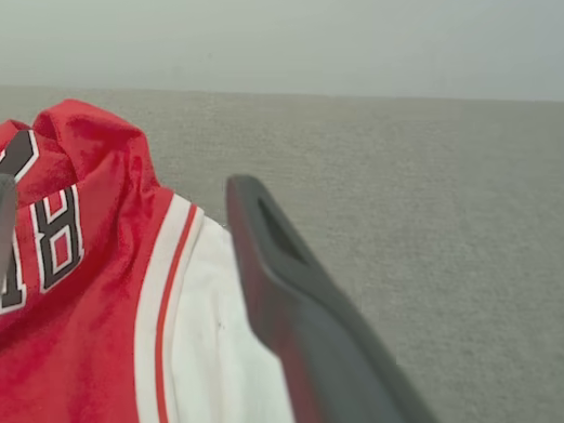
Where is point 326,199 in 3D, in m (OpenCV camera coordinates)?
(0.025, -0.008, 0.349)

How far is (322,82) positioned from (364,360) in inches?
23.46

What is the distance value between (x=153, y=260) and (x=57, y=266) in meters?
0.051

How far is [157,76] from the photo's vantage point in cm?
63.6

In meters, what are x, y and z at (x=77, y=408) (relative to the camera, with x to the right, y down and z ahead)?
(-0.082, 0.082, 0.212)

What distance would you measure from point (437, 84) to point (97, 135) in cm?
48.2

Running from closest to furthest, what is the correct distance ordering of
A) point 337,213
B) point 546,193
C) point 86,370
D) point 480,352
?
point 86,370, point 480,352, point 337,213, point 546,193

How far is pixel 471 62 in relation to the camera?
0.642 metres

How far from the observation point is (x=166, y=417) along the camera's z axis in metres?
0.220

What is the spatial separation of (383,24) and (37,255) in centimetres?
49.3

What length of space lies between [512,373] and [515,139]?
21.6 cm

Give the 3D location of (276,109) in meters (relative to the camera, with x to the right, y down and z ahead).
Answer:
(-0.004, -0.084, 0.449)

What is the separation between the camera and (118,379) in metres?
0.225

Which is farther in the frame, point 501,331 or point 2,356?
point 501,331

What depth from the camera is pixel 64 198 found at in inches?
9.41

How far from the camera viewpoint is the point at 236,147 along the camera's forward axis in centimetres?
38.8

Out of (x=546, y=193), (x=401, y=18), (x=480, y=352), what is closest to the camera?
(x=480, y=352)

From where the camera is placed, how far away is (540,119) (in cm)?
46.7

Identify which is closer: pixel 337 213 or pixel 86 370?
pixel 86 370

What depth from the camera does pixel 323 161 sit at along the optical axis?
0.381 m

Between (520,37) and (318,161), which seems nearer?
(318,161)

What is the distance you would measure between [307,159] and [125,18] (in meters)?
0.341

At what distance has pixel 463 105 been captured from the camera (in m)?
0.487
